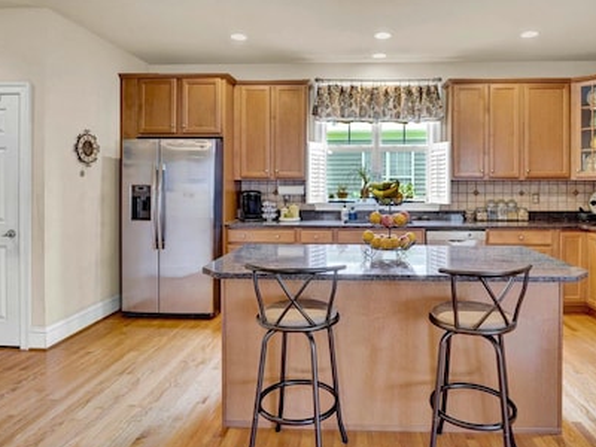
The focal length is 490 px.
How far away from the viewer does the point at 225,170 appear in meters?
5.04

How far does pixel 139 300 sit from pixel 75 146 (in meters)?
1.58

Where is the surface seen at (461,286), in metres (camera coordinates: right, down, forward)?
(0.88, 0.34, 2.54)

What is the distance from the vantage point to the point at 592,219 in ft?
16.3

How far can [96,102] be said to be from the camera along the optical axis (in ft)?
15.6

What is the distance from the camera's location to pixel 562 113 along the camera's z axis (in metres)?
4.83

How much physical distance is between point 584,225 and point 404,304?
3043 mm

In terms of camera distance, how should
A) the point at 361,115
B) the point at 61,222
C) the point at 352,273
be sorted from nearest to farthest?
the point at 352,273, the point at 61,222, the point at 361,115

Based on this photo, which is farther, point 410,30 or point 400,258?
point 410,30

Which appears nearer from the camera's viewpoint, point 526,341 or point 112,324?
point 526,341

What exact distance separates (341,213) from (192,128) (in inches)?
72.3

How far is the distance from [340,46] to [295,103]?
82cm

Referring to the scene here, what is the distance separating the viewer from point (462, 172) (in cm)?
507

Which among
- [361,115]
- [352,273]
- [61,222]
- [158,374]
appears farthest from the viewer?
[361,115]

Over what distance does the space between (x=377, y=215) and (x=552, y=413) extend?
1.39 metres

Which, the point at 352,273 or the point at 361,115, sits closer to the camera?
the point at 352,273

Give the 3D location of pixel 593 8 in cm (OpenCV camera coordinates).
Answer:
(231, -168, 346)

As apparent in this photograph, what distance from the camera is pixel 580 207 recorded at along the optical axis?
5129 mm

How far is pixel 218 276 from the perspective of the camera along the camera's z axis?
2442 mm

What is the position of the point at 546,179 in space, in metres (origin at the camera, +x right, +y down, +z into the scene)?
(2.68, -0.47, 4.96)

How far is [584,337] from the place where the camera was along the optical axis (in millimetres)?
4012

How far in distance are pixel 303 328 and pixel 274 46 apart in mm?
3425

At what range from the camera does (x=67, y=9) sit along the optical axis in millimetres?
3995
